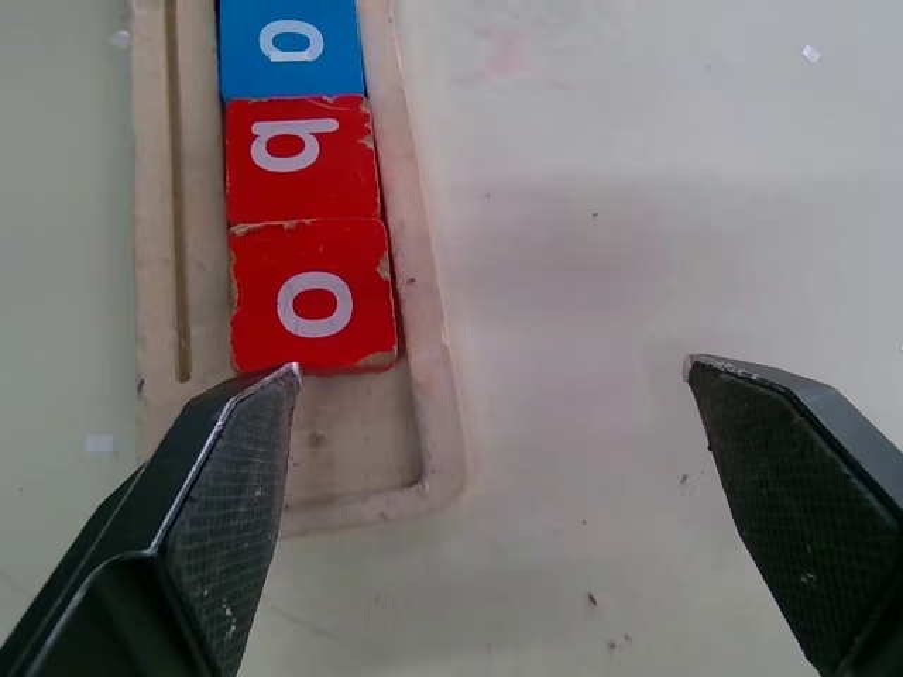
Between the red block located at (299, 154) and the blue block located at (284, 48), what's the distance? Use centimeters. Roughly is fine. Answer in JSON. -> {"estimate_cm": 3}
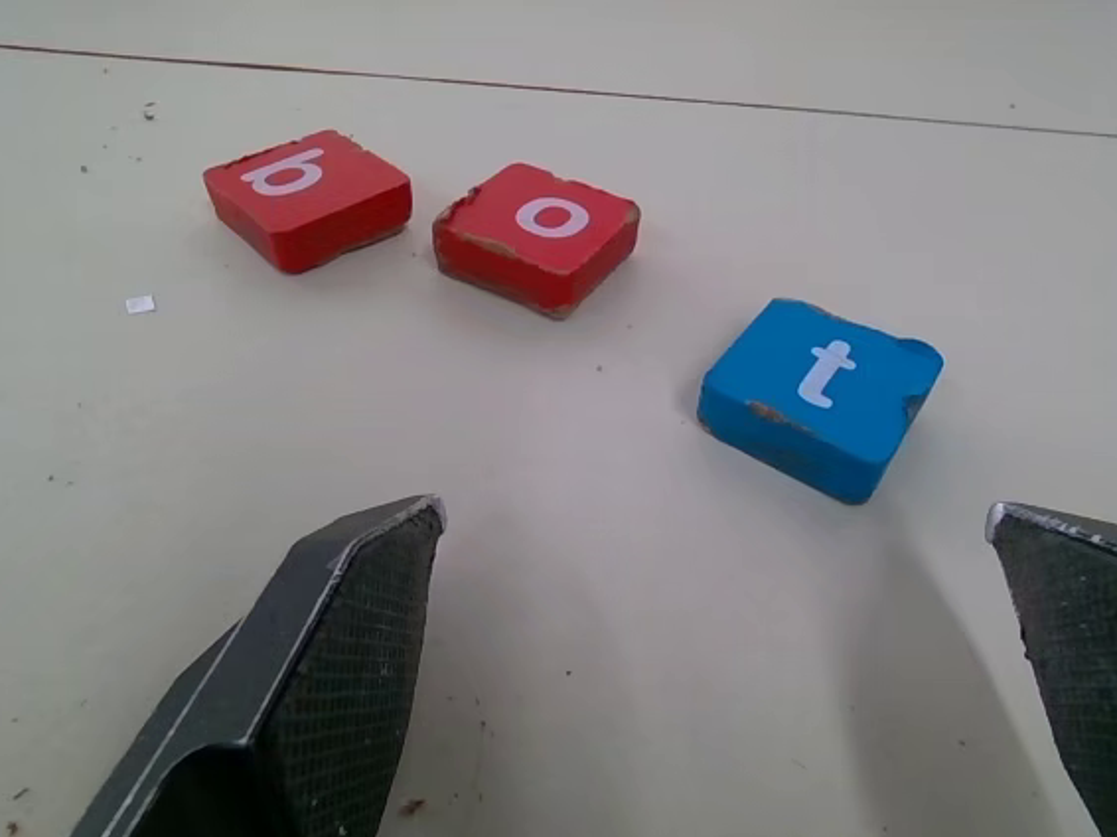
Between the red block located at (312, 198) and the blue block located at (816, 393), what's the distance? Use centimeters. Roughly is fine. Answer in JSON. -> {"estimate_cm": 11}
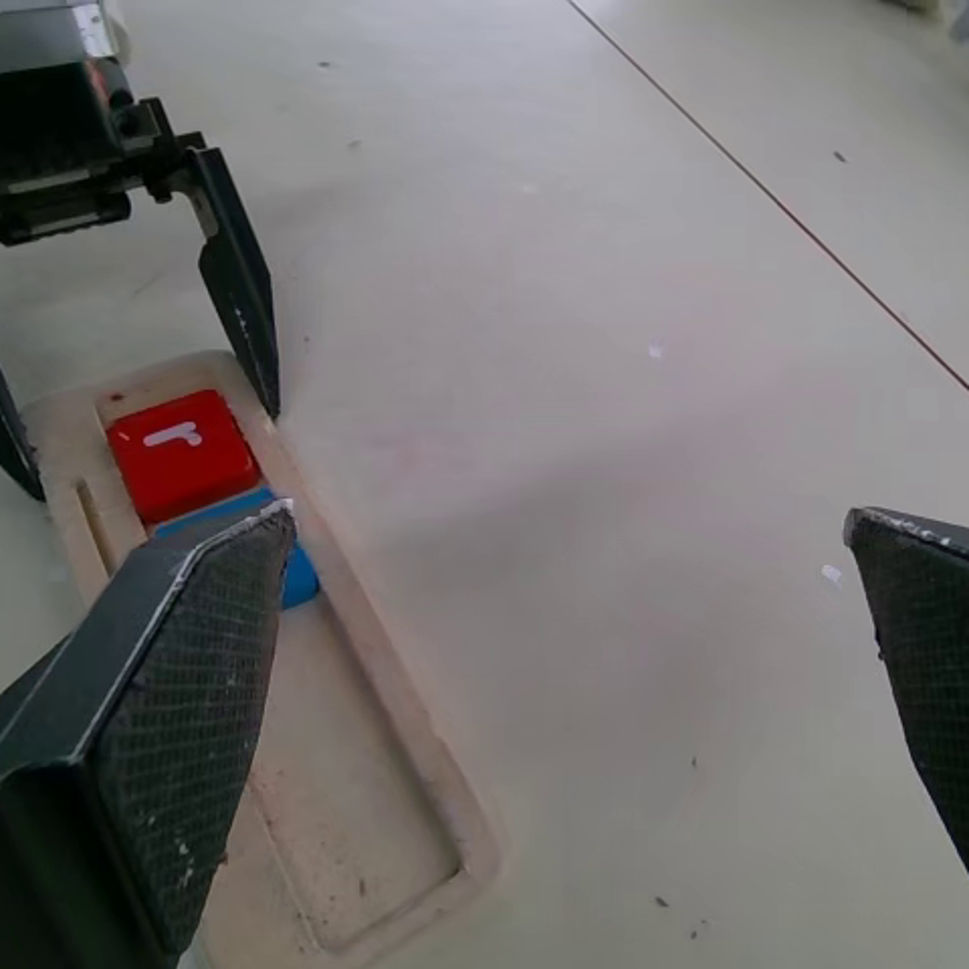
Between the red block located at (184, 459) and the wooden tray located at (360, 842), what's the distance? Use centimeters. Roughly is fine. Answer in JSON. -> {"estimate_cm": 11}
